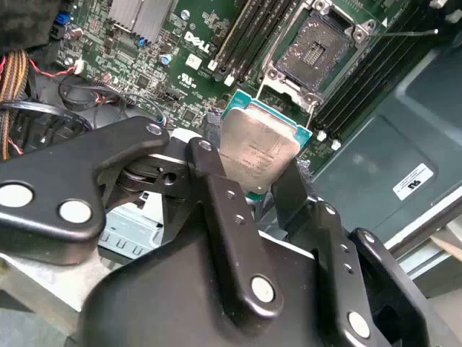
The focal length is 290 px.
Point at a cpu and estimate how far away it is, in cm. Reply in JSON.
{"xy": [261, 149], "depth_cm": 14.3}
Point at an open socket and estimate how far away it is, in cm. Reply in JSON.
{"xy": [314, 43], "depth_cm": 28.7}
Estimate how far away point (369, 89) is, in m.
0.31
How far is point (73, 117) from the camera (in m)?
0.27
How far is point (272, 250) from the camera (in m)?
0.09
